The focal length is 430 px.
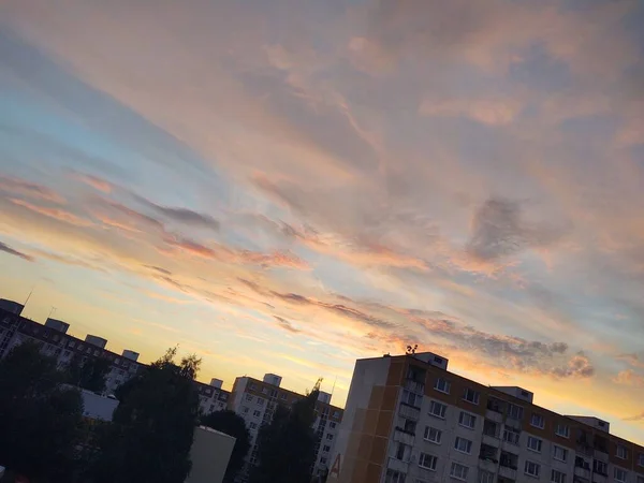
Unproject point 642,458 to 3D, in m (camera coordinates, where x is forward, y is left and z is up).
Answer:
(68.44, -50.62, -34.34)

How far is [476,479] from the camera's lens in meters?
55.7

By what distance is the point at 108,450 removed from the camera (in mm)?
50094

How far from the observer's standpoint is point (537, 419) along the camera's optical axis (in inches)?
2415

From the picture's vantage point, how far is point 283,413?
7538 centimetres

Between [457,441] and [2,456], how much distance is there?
54244mm

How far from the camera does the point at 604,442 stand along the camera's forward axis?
66.4m

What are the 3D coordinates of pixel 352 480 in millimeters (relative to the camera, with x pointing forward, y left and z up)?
(54750, -3866, -30186)

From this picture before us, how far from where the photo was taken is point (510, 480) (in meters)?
57.3

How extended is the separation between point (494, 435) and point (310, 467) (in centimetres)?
2850

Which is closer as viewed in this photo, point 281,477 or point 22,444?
point 22,444

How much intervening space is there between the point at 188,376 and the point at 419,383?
31016 mm

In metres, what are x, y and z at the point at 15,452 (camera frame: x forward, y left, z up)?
(49.22, 34.82, -23.97)

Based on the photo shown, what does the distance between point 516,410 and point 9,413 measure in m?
64.3

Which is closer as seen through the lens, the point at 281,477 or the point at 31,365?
the point at 31,365

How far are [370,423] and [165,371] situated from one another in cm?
2770

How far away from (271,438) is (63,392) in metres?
31.3

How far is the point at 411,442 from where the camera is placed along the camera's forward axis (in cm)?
5381

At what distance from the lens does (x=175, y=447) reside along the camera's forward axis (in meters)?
53.2

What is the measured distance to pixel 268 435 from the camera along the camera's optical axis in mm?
72125
